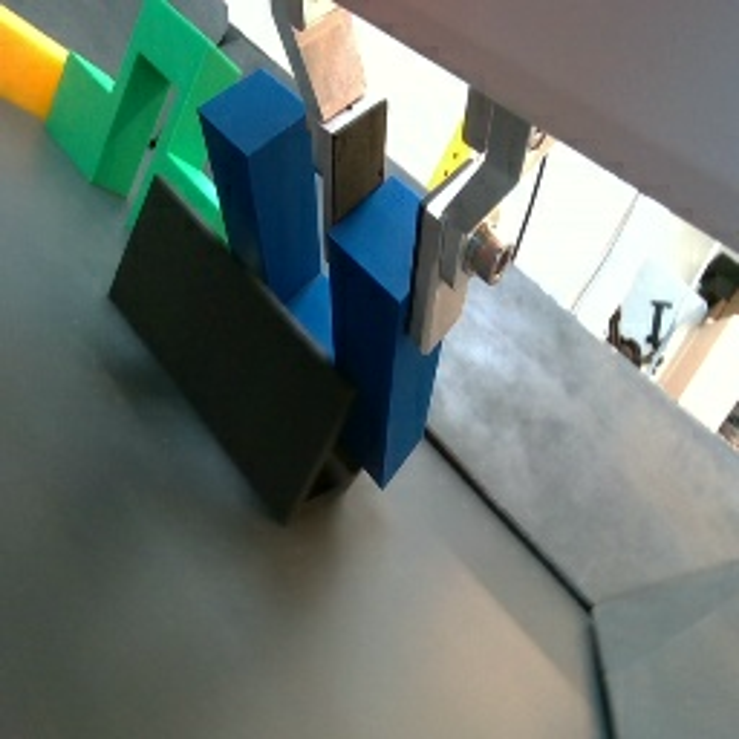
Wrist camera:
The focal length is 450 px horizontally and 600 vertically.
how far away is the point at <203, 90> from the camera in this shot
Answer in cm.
In camera coordinates, the point at <203, 90> has a depth of 27.2 centimetres.
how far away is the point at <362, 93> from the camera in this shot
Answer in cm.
In camera coordinates, the point at <362, 93> has a depth of 12.9 centimetres.
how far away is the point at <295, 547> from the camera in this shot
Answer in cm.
In camera coordinates, the point at <295, 547> has a depth of 16.6 centimetres.
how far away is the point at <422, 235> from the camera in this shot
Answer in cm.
In camera coordinates, the point at <422, 235> has a depth of 11.1 centimetres.
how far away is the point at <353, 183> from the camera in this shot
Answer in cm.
In camera coordinates, the point at <353, 183> has a depth of 13.7 centimetres.
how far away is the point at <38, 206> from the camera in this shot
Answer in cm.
In camera coordinates, the point at <38, 206> has a depth of 22.5 centimetres.
